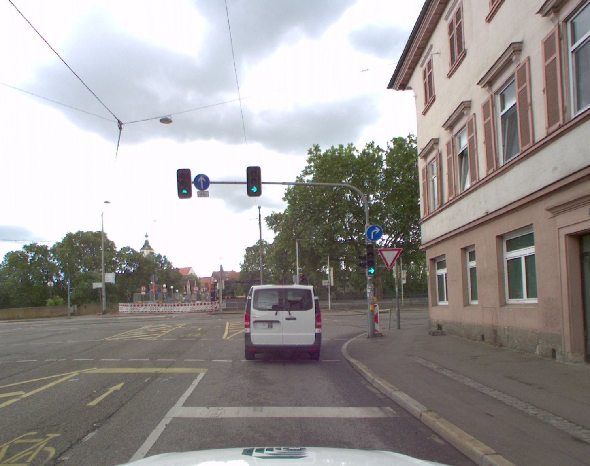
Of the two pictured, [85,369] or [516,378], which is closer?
[516,378]

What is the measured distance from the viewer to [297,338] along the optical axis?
8.66 m

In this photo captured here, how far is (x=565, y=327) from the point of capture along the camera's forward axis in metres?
8.05

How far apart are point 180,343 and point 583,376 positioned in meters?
10.3

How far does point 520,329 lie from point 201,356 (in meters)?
7.85

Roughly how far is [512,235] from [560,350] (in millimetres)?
3363

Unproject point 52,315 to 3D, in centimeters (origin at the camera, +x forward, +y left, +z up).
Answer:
(3936, 2596, -866)

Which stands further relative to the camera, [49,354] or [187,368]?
[49,354]

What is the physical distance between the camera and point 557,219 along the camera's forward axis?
8.48m

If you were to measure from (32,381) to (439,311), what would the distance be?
514 inches

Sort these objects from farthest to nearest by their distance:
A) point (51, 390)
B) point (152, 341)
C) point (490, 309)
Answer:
point (152, 341)
point (490, 309)
point (51, 390)

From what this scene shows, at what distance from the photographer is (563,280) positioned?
27.0 feet

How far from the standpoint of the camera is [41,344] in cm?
1291

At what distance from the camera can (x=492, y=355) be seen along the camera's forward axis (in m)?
8.99

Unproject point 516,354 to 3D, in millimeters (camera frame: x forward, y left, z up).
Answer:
(8959, -4993, -2771)

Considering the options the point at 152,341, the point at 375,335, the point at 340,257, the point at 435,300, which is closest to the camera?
the point at 152,341

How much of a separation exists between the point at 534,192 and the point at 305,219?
30.4m

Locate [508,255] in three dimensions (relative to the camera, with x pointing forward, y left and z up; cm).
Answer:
(1066, -550, -65)

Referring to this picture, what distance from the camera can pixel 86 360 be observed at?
8.81 metres

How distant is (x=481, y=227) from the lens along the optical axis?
1173 centimetres

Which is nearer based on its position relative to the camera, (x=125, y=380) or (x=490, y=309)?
(x=125, y=380)

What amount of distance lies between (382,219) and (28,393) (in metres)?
38.4

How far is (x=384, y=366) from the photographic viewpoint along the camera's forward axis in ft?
25.4
